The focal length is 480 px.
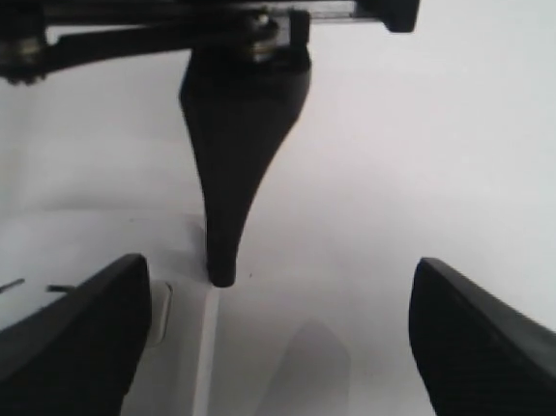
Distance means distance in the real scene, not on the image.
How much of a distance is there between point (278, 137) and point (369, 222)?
0.08 meters

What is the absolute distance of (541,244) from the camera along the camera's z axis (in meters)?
0.17

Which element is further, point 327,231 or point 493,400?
point 327,231

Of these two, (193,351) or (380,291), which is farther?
(380,291)

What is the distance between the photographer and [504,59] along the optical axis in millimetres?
206

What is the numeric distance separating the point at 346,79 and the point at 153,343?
132mm

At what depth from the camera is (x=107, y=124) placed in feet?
0.62

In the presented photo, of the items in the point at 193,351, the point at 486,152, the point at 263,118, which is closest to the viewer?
the point at 263,118

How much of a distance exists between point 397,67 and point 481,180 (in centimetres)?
6.2

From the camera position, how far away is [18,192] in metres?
0.17

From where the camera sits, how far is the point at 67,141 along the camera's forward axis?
18.6 cm

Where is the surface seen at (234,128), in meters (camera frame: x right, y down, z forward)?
(-0.009, -0.016, 0.095)

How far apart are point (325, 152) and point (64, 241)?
0.319 feet

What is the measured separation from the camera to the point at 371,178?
0.18 m

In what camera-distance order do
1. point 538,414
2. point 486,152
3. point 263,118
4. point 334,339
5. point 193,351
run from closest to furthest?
point 538,414, point 263,118, point 193,351, point 334,339, point 486,152

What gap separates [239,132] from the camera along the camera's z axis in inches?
3.79

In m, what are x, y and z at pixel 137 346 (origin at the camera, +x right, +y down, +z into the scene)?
(-0.033, 0.032, 0.114)

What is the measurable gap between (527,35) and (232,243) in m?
0.18

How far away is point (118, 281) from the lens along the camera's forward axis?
0.10m

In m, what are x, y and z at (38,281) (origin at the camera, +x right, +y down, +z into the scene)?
(-0.066, 0.020, 0.134)

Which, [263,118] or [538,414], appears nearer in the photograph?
[538,414]

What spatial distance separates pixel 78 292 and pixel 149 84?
0.13 metres

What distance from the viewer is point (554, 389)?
0.07m
